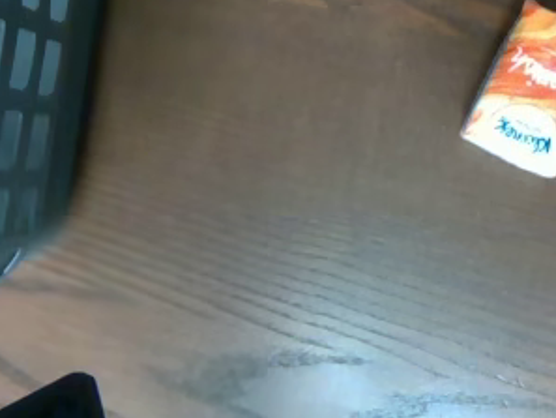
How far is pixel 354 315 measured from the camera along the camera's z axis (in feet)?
1.085

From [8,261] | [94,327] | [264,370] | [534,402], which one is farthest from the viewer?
[94,327]

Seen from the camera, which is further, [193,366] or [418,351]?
[193,366]

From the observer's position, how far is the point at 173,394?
0.362 m

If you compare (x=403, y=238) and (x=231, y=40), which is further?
(x=231, y=40)

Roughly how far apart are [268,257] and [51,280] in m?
0.130

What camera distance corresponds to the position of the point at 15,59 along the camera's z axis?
0.934ft

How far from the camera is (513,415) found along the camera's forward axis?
0.309 meters

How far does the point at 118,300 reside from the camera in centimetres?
36.9

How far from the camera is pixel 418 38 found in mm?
314

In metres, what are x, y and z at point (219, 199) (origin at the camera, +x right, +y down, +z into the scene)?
(-0.030, -0.005, 0.349)

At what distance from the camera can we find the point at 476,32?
30.5 cm

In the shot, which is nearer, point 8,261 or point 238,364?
point 8,261

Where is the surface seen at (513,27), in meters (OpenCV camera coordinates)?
(0.113, -0.088, 0.275)

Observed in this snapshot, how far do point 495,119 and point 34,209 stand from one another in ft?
0.758

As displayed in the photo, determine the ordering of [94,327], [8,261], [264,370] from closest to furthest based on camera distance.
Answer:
[8,261]
[264,370]
[94,327]

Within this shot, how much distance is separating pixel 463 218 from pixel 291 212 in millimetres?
94

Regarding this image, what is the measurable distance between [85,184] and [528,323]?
0.259 m

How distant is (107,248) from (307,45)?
0.161m

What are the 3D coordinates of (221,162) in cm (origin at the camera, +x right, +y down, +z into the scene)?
(-2.9, -2.6, 34.8)

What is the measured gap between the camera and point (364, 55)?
1.059 ft

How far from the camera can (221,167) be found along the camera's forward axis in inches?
13.70

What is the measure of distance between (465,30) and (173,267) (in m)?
0.207
